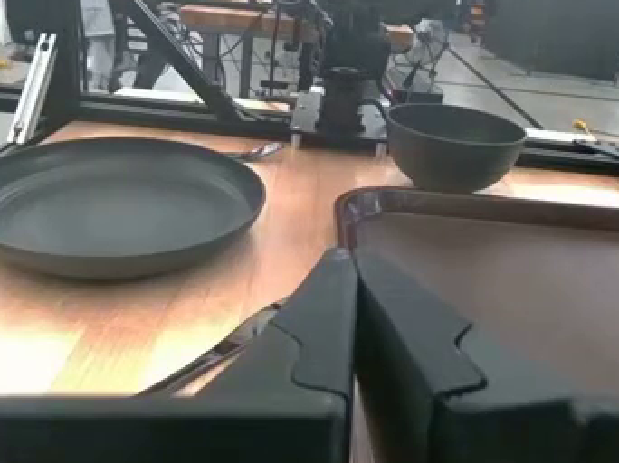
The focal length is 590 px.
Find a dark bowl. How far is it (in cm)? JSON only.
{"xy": [455, 145], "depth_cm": 56.5}
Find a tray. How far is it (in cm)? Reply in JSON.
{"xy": [605, 290], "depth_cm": 47.6}
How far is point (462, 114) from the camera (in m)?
0.69
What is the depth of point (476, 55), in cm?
512.8
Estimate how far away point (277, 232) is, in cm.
52.0
